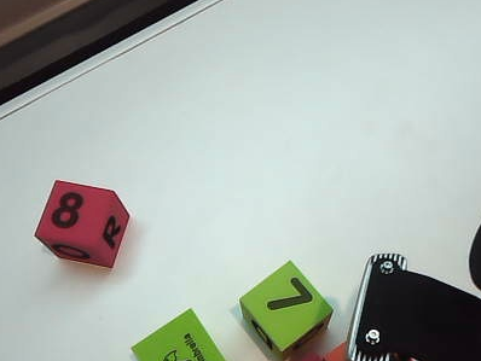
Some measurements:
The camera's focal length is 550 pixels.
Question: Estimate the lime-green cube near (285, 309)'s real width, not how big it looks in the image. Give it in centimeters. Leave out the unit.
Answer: 5.4

